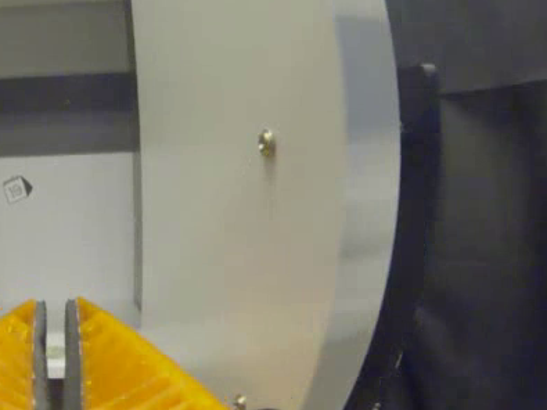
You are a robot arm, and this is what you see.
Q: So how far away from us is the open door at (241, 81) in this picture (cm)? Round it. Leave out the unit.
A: 13
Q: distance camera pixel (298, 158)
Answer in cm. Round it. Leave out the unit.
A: 11
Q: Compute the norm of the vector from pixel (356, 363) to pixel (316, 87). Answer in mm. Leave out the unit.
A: 71
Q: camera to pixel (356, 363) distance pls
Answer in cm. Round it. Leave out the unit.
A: 10
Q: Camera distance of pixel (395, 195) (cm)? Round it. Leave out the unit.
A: 9
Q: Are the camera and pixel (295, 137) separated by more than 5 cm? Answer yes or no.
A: Yes.
